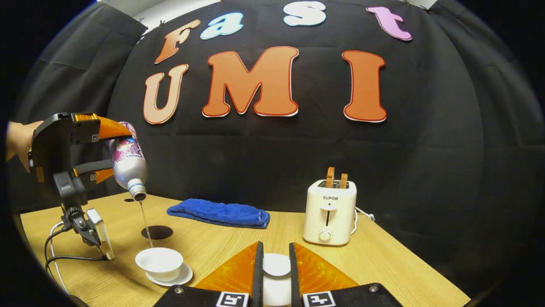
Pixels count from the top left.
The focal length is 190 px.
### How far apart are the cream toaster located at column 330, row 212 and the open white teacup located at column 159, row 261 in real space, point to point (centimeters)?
35.6 centimeters

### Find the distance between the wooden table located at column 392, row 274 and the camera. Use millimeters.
214 millimeters

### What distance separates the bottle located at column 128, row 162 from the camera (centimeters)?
22.8 centimeters

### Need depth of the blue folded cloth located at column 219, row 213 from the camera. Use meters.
0.562 meters

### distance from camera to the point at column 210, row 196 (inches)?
26.8 inches

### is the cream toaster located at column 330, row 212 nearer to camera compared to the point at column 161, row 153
yes

